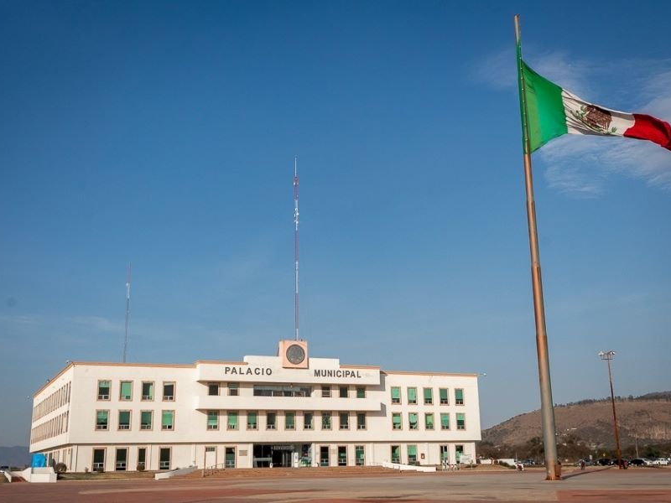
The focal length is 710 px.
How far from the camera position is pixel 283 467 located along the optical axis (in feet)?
240

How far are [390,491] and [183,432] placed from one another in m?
50.4

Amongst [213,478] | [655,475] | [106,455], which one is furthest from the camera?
[106,455]

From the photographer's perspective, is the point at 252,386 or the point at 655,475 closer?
the point at 655,475

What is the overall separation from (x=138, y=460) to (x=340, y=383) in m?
22.0

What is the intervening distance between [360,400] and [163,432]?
2114 cm

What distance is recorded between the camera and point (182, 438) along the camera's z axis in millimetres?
70689

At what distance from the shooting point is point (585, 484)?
2524 cm

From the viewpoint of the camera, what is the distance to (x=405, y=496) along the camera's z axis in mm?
20811

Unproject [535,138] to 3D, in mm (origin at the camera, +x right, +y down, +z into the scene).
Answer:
(8131, -4582, 28778)

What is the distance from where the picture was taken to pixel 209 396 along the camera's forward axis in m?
71.5

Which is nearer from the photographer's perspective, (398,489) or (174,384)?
(398,489)

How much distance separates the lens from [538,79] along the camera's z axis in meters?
29.1

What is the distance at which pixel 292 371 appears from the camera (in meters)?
75.0

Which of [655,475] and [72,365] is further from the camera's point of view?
[72,365]

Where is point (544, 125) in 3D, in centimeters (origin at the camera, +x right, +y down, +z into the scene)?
(843, -508, 2853)

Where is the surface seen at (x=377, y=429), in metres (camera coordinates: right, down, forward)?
(4.62, 19.85, 78.96)

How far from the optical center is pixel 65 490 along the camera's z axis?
35.2 metres

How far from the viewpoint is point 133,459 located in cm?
6885

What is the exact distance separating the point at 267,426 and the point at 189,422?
818cm

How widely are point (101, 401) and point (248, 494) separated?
47351mm

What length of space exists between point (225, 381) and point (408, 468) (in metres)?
20.5

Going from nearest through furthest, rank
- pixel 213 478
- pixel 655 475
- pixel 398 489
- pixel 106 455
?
1. pixel 398 489
2. pixel 655 475
3. pixel 213 478
4. pixel 106 455
